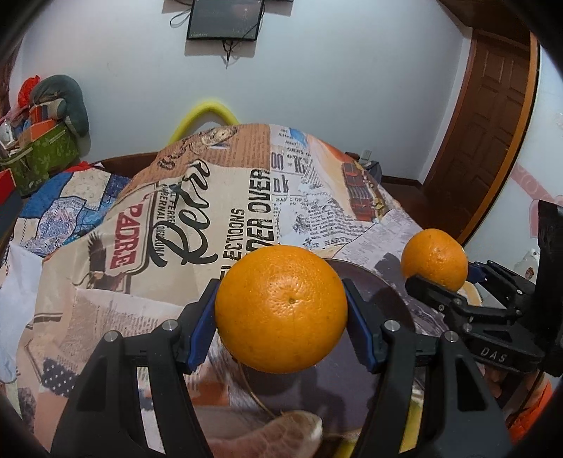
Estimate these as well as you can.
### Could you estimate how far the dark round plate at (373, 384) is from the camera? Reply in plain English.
About 15.9 cm.

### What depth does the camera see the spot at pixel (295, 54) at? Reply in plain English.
101.3 cm, roughly.

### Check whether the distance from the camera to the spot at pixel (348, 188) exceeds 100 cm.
no

